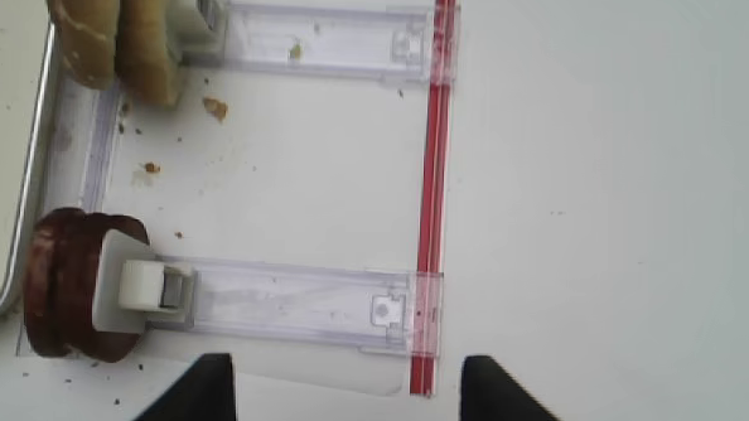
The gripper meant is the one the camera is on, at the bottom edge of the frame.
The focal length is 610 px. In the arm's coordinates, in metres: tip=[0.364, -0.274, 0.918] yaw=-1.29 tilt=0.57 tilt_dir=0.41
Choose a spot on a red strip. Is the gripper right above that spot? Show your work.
Red strip: at (423, 372)
Where the gripper would land: (376, 372)
Gap right in the image ≈ 0.021 m
Gap up in the image ≈ 0.000 m
Image right, in the arm's axes = (cos(yaw), sin(yaw)) = (cos(-1.29), sin(-1.29)) = (0.277, -0.961)
Image up, in the arm's axes = (-sin(yaw), cos(yaw)) = (0.961, 0.277)
Move = gap right × image right + gap up × image up = 0.021 × (0.277, -0.961) + 0.000 × (0.961, 0.277) = (0.006, -0.020) m
Target = tip + move = (0.364, -0.274) + (0.006, -0.020) = (0.370, -0.294) m
Length of the move = √(0.006² + (-0.020)²) = 0.021 m
Lined up (within 0.02 m)? 0.021 ≥ 0.02, so no
